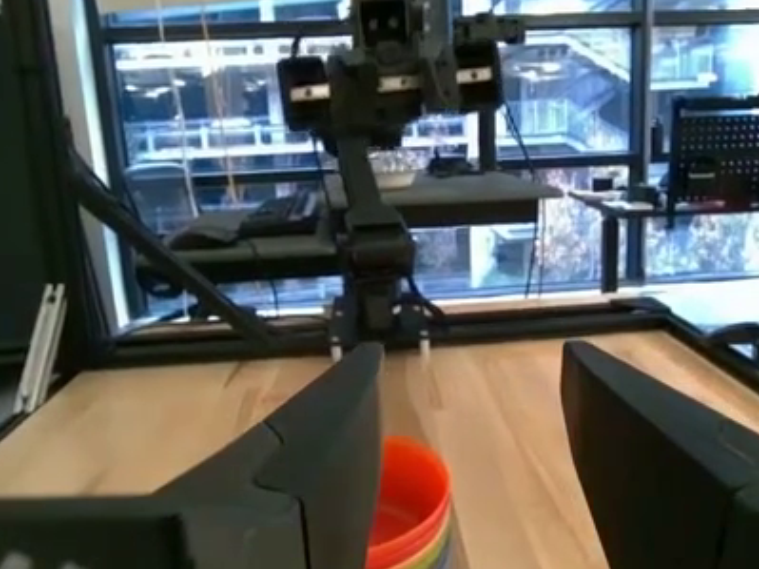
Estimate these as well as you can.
Sideways and up-down adjustment to point the claw at the red bowl seen at x=413, y=495, in inches? Reply in plain English.
=> To center the red bowl seen at x=413, y=495 on the tool axis, the gripper moves 0.6 inches left and 8.0 inches down.
Would the hand remain short of the red bowl seen at x=413, y=495 following a 20 inches forward move along its axis?
=> No
